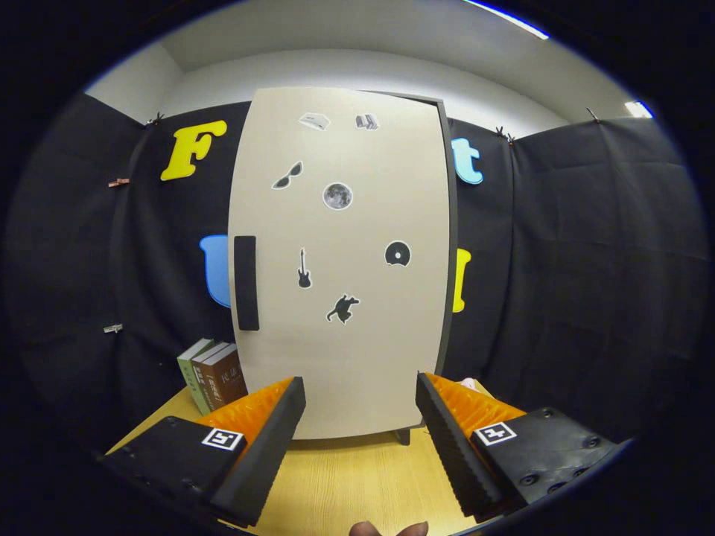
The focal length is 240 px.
Camera-wise, the spot at column 425, row 112 or the spot at column 161, row 183, which is closer?
the spot at column 425, row 112
How far from the camera would you say the spot at column 471, row 106 is?
Roughly 1095 mm.
What distance separates the spot at column 383, row 291 from the camera?
I'd say 389 mm.
How far back from the lens is the spot at column 485, row 196?
It's 1128 mm away.
What's the distance to the spot at column 347, row 339 from the camera position?
I'd say 379 mm.
depth from camera for the spot at column 308, row 163
Close to 341 mm.
